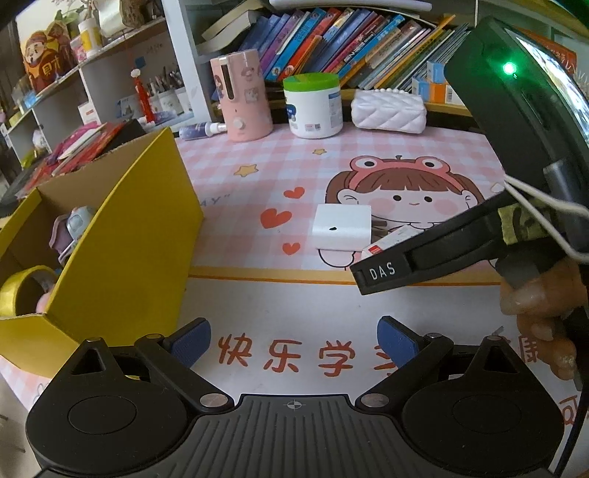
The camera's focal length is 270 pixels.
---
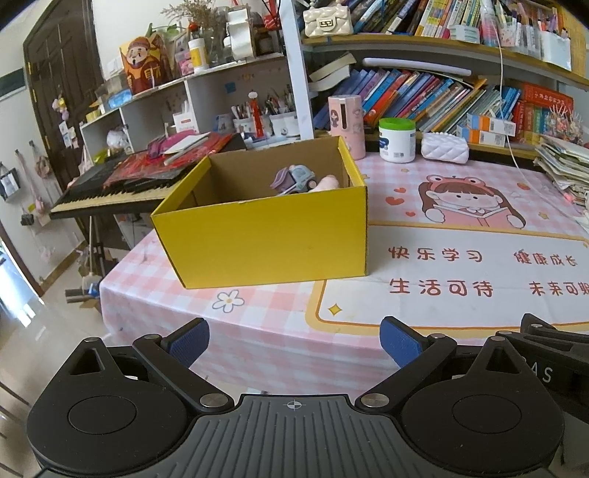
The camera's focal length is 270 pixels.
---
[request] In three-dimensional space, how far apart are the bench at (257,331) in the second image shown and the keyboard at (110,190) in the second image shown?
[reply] ~823 mm
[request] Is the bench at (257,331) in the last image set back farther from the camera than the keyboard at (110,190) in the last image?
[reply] No
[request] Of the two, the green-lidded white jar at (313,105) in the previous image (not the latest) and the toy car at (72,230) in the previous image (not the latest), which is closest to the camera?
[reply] The toy car is closest.
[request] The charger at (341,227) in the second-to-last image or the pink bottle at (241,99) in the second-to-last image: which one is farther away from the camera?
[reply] The pink bottle is the more distant one.
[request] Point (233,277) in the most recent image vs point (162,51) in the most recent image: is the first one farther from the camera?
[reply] No
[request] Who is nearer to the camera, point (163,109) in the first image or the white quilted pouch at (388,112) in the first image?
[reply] the white quilted pouch at (388,112) in the first image
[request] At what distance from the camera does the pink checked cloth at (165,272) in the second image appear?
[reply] Close to 391 mm.
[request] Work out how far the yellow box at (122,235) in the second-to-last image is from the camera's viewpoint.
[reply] That's 153 mm.
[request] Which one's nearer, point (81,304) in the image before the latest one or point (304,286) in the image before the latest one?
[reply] Point (81,304) in the image before the latest one, by the look of it.
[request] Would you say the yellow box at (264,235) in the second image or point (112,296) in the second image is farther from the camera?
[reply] point (112,296) in the second image
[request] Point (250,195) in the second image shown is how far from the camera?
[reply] Close to 492 mm.
